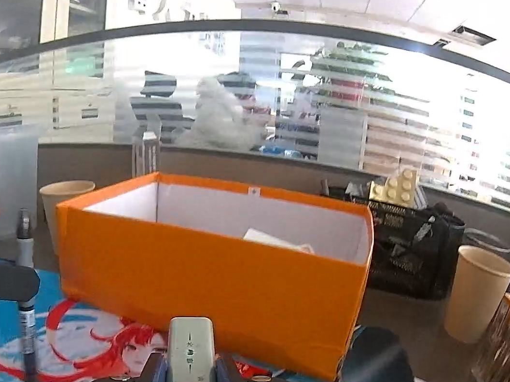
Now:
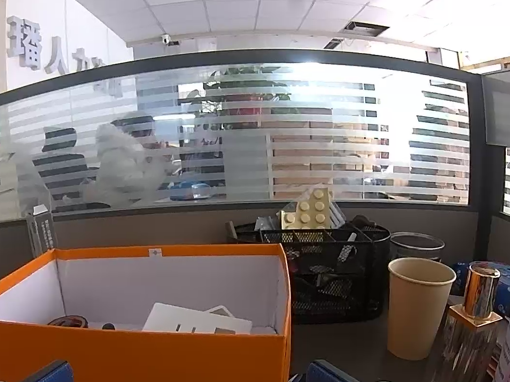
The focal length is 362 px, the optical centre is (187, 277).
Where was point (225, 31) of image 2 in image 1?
[335, 9]
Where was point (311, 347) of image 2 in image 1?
[377, 309]
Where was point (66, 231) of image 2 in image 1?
[168, 162]
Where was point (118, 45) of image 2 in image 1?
[227, 4]
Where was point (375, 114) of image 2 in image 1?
[470, 113]
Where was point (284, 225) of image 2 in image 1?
[372, 196]
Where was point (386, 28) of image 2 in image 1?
[492, 39]
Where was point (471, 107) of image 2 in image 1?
out of view
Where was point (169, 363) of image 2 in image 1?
[263, 272]
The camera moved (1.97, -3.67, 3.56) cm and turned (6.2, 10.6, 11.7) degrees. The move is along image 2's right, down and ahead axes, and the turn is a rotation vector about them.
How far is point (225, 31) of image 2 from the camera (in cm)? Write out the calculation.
Same point in image 1: (335, 9)
Lens distortion: too large to triangulate
Depth by eye ≈ 401.9 cm
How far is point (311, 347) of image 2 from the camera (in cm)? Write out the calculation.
Same point in image 1: (377, 309)
Lens distortion: too large to triangulate
Depth by eye ≈ 38.0 cm
